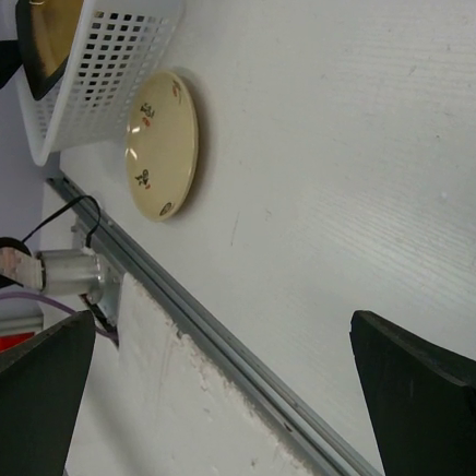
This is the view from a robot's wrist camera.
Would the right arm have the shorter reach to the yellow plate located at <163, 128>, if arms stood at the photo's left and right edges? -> No
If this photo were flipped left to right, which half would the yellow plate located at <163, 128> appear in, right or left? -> Right
